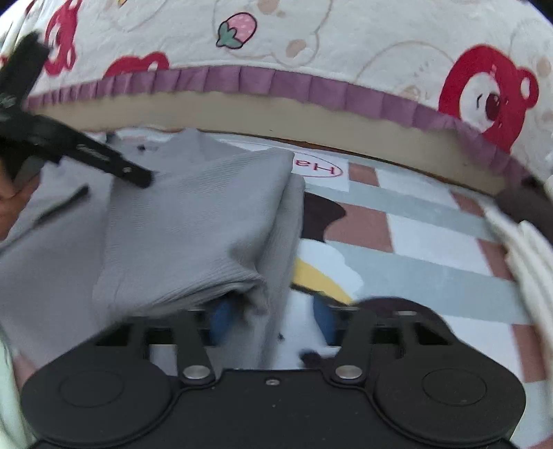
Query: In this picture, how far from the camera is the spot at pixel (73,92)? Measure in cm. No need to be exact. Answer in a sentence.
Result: The distance from the camera to the spot at pixel (73,92) is 43 cm.
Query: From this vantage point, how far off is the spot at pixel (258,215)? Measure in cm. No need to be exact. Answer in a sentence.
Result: The camera sees the spot at pixel (258,215) at a depth of 18 cm.
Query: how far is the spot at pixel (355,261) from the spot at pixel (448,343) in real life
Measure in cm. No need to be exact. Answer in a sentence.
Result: distance from the spot at pixel (448,343) to the spot at pixel (355,261) is roughly 16 cm
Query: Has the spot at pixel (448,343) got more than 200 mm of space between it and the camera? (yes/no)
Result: no
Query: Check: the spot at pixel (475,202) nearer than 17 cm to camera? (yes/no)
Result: no
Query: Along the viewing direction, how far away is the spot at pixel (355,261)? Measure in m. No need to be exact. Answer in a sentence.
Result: Along the camera's viewing axis, the spot at pixel (355,261) is 0.22 m out.
